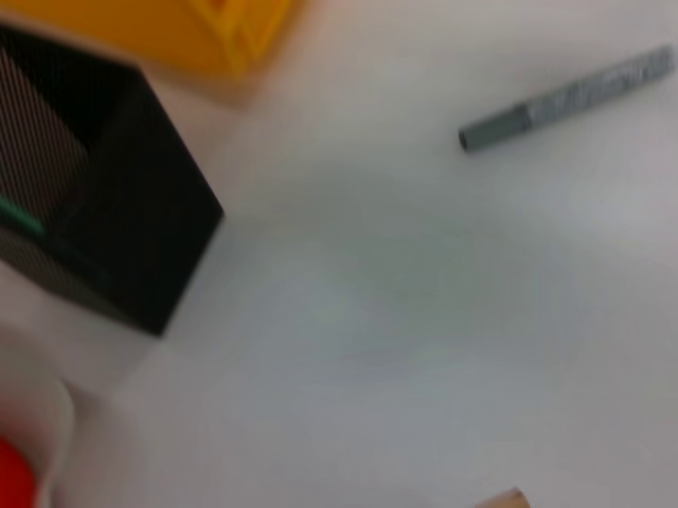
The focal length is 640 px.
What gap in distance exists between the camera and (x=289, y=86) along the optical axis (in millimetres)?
369

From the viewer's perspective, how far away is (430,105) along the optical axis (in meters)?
0.353

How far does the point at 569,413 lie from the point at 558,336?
0.035 meters

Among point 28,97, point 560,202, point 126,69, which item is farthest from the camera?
point 560,202

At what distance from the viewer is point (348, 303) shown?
313 millimetres

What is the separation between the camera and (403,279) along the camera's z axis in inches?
12.39

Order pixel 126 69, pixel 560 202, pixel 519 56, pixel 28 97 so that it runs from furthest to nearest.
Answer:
1. pixel 519 56
2. pixel 560 202
3. pixel 28 97
4. pixel 126 69

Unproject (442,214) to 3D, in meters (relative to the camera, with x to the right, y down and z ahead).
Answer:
(0.056, -0.021, 0.326)

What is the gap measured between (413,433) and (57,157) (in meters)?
0.207

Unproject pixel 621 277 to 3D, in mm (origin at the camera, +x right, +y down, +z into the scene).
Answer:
(135, 10, 303)

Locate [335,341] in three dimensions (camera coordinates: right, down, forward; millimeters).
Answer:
(2, 41, 306)

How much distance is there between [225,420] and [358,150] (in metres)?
0.155

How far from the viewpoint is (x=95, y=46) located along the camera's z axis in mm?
371

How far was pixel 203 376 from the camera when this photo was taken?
0.307 m

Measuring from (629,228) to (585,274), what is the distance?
33mm

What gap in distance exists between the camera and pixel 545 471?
0.273m

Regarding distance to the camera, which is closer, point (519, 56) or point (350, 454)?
point (350, 454)

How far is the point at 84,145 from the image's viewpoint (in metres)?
0.308

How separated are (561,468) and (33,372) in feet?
0.742

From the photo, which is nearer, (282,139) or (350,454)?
(350,454)

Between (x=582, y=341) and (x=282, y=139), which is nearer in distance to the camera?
(x=582, y=341)

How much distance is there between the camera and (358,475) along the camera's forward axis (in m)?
0.281

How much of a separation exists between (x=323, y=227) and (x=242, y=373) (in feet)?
0.276
